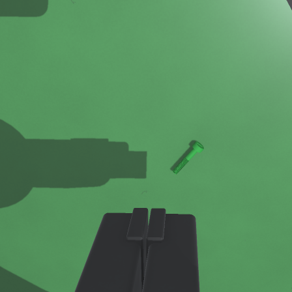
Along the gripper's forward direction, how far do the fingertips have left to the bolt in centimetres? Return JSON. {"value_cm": 6.4}
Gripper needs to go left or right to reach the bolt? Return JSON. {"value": "right"}
